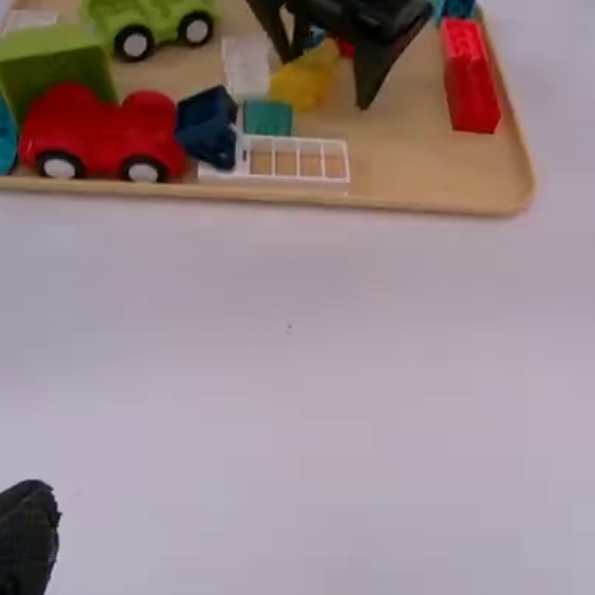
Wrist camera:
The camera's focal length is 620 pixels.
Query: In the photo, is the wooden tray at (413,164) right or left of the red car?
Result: right
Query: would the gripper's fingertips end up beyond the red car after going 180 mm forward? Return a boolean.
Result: false
